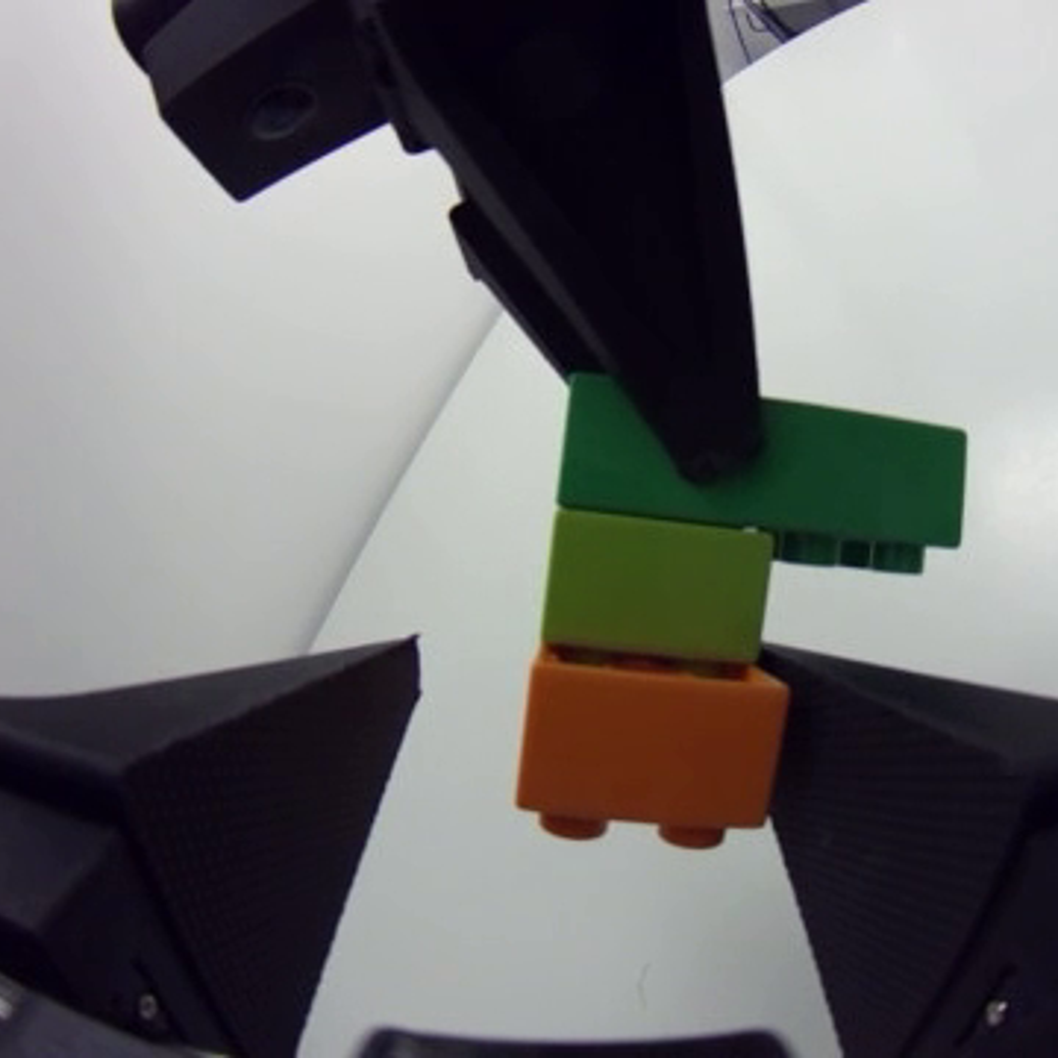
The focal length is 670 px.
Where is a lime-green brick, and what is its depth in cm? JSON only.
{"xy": [653, 583], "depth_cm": 8.8}
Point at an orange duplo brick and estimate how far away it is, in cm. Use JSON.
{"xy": [648, 745], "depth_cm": 7.6}
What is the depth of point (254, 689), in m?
0.068
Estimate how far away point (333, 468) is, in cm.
72.8
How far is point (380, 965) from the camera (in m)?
0.314
